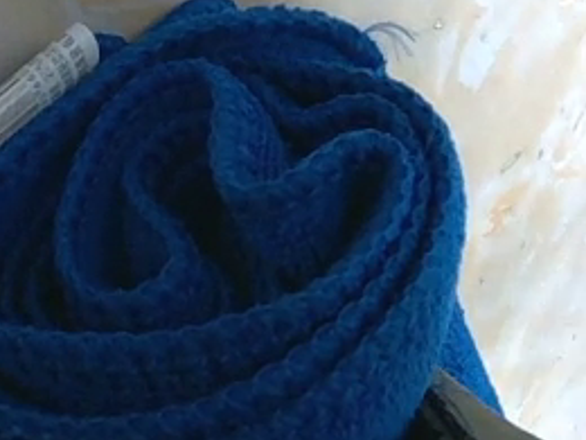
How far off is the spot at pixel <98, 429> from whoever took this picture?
Approximately 0.103 m.
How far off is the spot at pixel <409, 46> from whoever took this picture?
Approximately 0.183 m.
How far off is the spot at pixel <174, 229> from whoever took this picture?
Approximately 0.120 m.
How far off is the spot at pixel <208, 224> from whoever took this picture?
Approximately 0.125 m.
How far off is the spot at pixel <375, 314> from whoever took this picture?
Approximately 0.112 m.
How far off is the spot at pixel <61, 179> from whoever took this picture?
Approximately 0.126 m.
